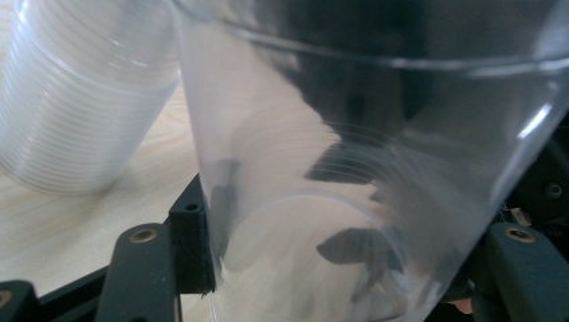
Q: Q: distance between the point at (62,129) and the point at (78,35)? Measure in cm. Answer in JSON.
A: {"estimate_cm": 5.2}
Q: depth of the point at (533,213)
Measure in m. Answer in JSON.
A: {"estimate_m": 0.143}
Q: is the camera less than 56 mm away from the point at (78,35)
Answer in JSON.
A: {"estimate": false}
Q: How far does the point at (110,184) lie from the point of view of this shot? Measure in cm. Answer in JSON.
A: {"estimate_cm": 19.7}
